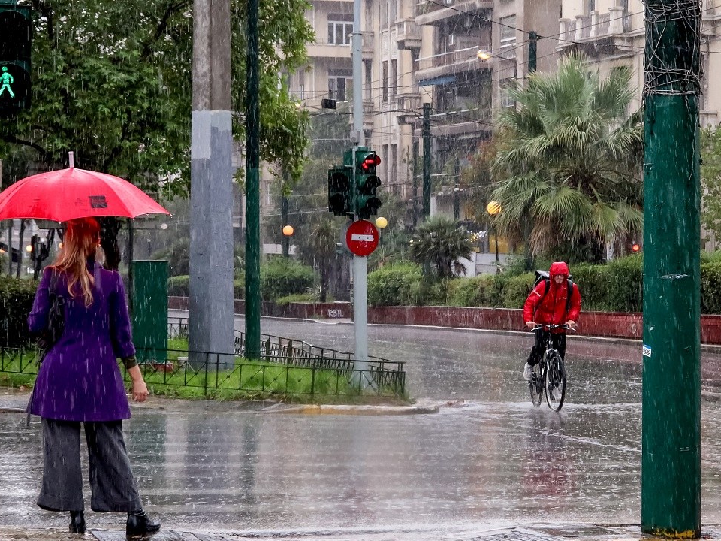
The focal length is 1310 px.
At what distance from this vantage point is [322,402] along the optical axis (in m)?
17.8

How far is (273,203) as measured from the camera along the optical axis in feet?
257

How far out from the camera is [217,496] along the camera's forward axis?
10084 mm

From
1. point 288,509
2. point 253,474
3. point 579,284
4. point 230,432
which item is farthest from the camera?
point 579,284

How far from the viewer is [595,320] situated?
123 feet

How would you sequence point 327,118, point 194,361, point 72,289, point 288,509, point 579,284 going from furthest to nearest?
point 327,118 > point 579,284 > point 194,361 > point 288,509 > point 72,289

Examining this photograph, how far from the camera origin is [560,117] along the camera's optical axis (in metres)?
37.5

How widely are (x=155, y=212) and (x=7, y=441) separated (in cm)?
597

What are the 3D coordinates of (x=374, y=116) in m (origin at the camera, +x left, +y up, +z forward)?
(-0.77, 8.52, 72.27)

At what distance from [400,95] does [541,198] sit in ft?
111

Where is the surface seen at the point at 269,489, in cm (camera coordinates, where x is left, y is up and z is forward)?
(73, -176, 1050)

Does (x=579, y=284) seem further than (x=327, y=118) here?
No

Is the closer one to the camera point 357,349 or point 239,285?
point 357,349

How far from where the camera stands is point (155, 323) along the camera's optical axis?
21118 millimetres

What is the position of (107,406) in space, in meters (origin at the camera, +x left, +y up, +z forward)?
(1.46, -0.78, 7.52)

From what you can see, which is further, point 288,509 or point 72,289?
point 288,509

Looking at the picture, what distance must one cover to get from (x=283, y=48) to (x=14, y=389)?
1227 cm

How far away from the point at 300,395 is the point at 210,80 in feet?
18.5

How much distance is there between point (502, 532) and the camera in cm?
810

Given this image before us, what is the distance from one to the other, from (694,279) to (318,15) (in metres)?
73.3

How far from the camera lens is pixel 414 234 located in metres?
48.7

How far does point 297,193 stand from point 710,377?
4506 centimetres

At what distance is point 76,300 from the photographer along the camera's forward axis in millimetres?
7512
